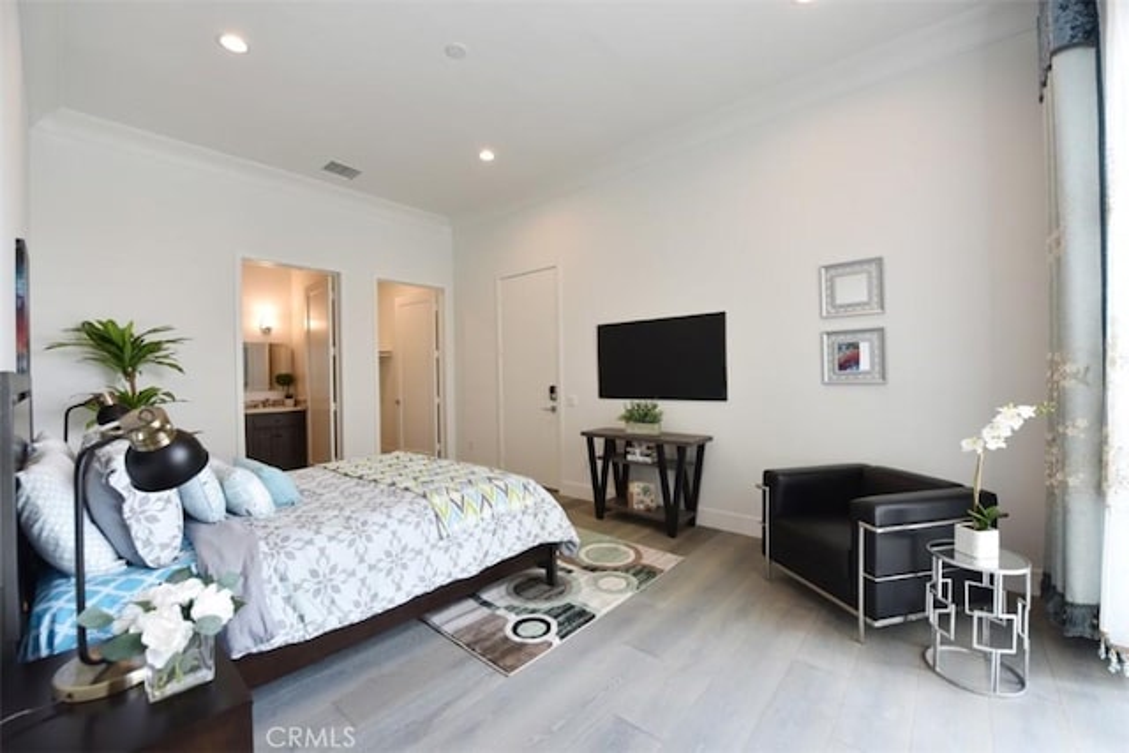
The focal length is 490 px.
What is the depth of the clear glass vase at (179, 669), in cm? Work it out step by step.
Edges: (144, 681), (215, 653)
Physical span: about 17.1 cm
Apparent span = sqrt((215 - 144)^2 + (681 - 653)^2) = 76 px
Distance = focal length * physical span / apparent span = 490 * 17.1 / 76 = 110.2 cm
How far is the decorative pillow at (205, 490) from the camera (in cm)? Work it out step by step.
Edges: (202, 470), (222, 520)
Physical span: about 21.2 cm
Apparent span = sqrt((222 - 202)^2 + (520 - 470)^2) = 54 px
Distance = focal length * physical span / apparent span = 490 * 21.2 / 54 = 192.4 cm
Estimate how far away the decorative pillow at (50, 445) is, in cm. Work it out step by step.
Edges: (32, 452), (73, 453)
Physical span: about 16.6 cm
Apparent span = sqrt((73 - 32)^2 + (453 - 452)^2) = 41 px
Distance = focal length * physical span / apparent span = 490 * 16.6 / 41 = 198.4 cm
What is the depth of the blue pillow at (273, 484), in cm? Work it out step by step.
Edges: (248, 458), (293, 504)
Physical span: about 30.9 cm
Apparent span = sqrt((293 - 248)^2 + (504 - 458)^2) = 64 px
Distance = focal length * physical span / apparent span = 490 * 30.9 / 64 = 236.6 cm
